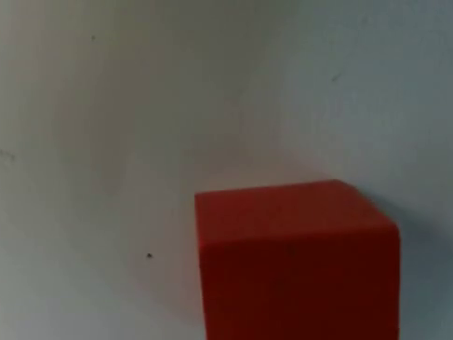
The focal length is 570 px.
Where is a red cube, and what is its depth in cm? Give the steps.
Location: (297, 293)
Edge pixels: (203, 303), (399, 289)
Span in pixels = √((399 − 203)² + (303 − 289)²) = 196 px
Actual span ≈ 4.8 cm
Depth = focal length × actual span ÷ span in pixels = 570 × 4.8 ÷ 196 = 14.0 cm
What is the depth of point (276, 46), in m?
0.175
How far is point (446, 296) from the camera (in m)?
0.195
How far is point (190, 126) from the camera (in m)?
0.184
